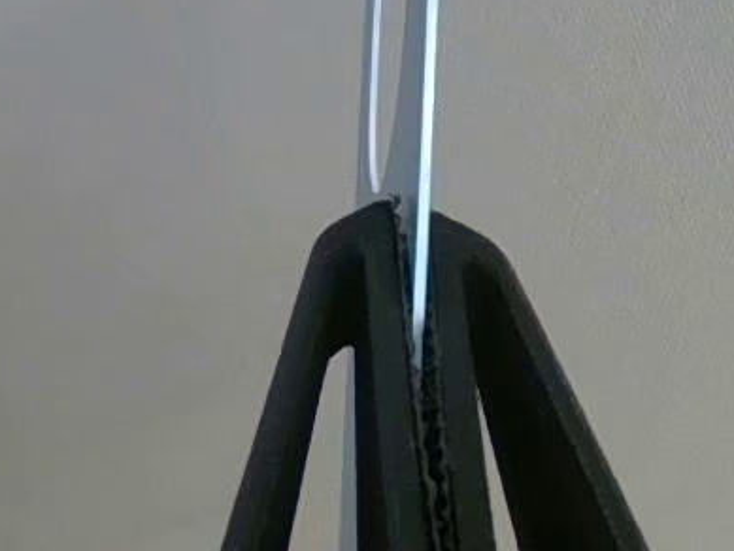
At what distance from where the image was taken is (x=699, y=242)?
0.289 m

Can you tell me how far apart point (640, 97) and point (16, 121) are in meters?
0.211

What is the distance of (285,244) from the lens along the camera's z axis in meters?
0.358

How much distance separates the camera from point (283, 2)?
1.041ft

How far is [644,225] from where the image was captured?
29.3 cm

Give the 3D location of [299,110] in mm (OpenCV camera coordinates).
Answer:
(-19, -45, 331)

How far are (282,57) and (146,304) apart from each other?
4.56 inches

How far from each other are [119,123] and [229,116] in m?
0.044

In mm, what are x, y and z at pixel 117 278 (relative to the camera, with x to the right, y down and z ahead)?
(-84, 1, 406)

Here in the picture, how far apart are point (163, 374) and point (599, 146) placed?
0.191m

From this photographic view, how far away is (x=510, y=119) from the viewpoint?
11.74 inches

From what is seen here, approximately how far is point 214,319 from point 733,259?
17.2 cm

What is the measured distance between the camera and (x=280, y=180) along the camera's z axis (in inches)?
13.67

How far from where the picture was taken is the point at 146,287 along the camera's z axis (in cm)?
40.1

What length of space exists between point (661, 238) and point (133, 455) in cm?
23.7

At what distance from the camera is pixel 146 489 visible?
1.508 ft

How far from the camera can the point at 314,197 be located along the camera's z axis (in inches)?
13.51

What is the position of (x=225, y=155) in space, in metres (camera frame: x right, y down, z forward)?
(-0.042, -0.035, 0.354)
